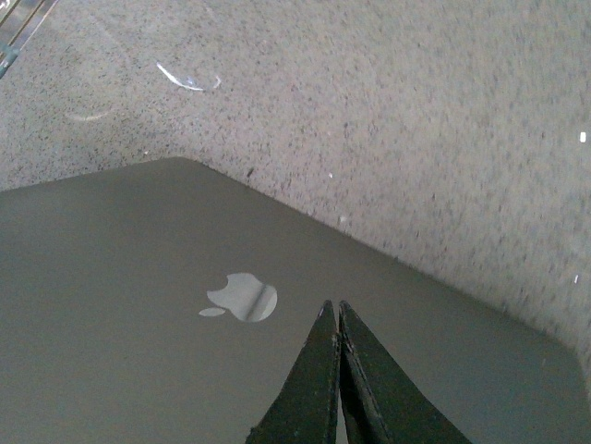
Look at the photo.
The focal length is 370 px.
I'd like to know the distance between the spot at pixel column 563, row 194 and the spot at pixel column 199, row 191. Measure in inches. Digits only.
9.8

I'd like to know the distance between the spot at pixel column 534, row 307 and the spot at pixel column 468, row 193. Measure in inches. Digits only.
3.1

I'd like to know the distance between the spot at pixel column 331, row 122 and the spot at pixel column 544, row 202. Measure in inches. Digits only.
6.1

